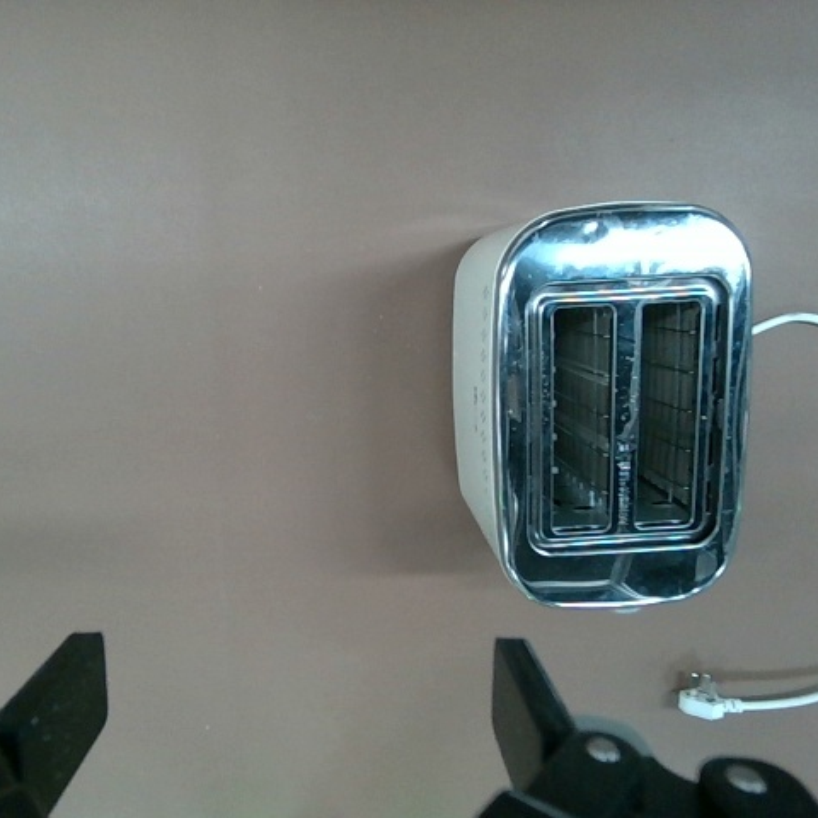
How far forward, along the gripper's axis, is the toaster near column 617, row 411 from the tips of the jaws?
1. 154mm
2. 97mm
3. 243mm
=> 3
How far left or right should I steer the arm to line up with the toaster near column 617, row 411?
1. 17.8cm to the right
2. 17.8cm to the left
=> 1
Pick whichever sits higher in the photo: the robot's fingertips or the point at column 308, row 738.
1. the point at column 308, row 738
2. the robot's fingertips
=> 2
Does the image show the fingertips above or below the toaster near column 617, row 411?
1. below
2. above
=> 1
